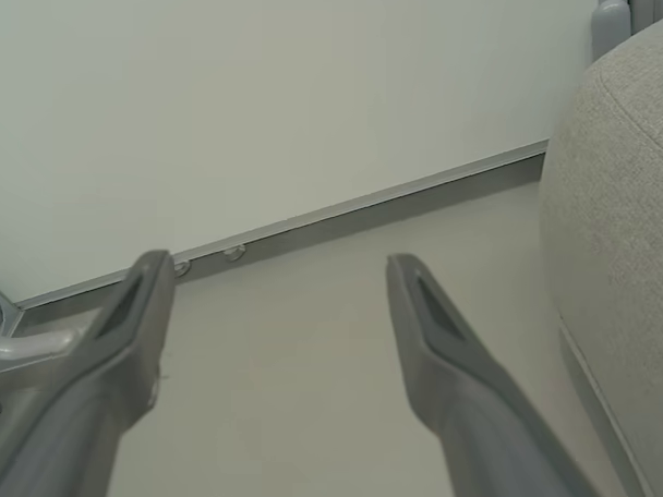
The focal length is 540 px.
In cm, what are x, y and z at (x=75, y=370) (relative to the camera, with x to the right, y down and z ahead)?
(-3.8, 1.8, 7.7)

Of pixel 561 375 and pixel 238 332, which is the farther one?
pixel 238 332

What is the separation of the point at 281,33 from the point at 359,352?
1.284 feet

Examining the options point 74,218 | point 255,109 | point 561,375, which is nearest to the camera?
point 561,375

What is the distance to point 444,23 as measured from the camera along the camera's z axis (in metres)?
0.60

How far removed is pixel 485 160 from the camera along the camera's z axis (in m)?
0.73

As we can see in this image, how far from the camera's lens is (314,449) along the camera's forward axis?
23.76 inches

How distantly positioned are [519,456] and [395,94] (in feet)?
2.05

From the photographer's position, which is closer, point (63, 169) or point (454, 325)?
point (454, 325)

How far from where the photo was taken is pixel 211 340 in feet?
2.52

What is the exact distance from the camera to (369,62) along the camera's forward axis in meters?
0.63

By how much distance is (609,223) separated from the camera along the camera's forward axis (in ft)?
1.10

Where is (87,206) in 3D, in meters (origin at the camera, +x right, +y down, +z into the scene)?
(-0.352, -0.060, 0.735)

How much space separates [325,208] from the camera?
770 millimetres

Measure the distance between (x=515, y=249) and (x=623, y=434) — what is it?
33.6 centimetres

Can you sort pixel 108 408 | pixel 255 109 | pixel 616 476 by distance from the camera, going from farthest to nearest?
pixel 255 109
pixel 616 476
pixel 108 408

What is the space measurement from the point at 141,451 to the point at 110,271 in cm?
29.3

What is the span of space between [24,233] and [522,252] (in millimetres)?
704

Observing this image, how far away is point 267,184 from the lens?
0.73m

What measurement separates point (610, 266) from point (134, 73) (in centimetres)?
52.9

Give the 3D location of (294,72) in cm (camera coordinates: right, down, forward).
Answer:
(-4.4, -20.9, 62.8)

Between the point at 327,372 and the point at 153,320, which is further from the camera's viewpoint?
the point at 327,372

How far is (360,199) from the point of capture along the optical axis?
763 mm
